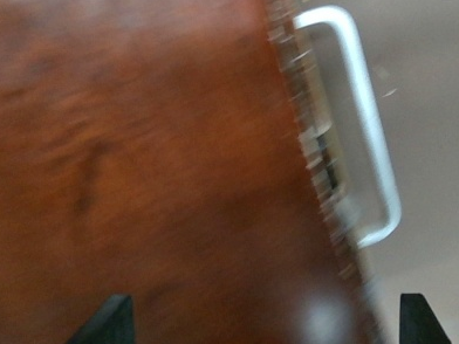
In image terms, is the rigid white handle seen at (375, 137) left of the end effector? no
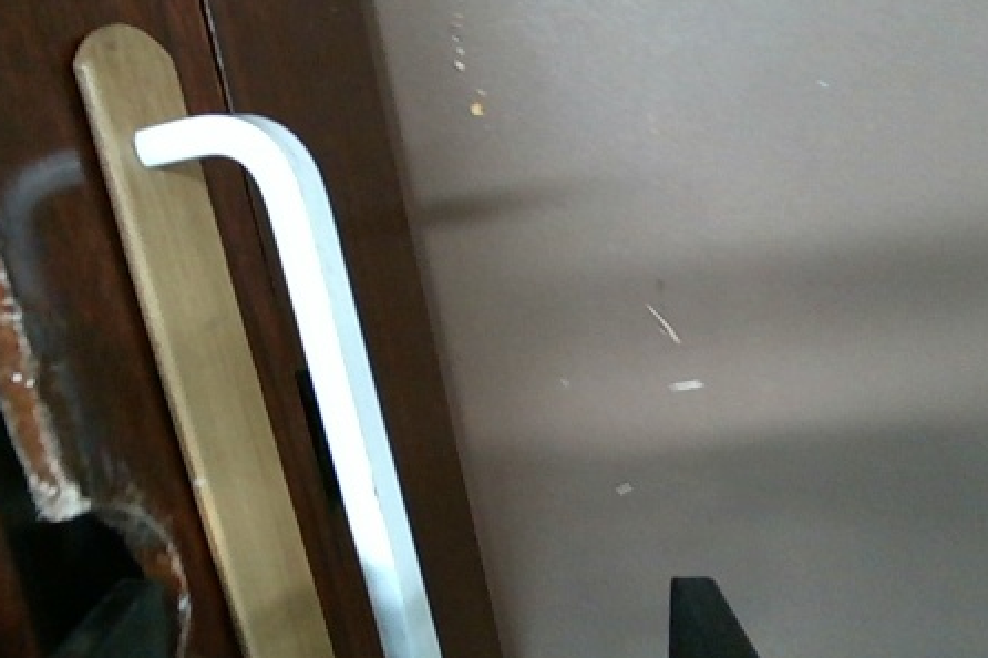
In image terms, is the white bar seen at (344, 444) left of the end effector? yes
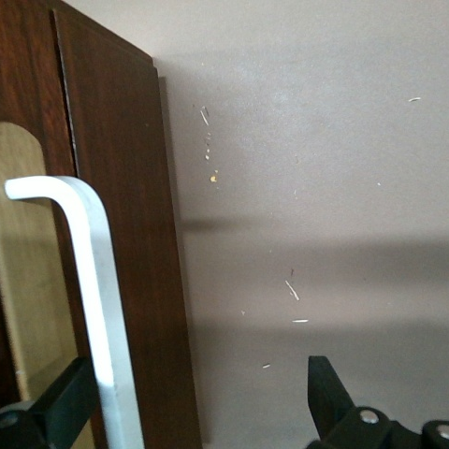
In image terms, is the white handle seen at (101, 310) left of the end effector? yes
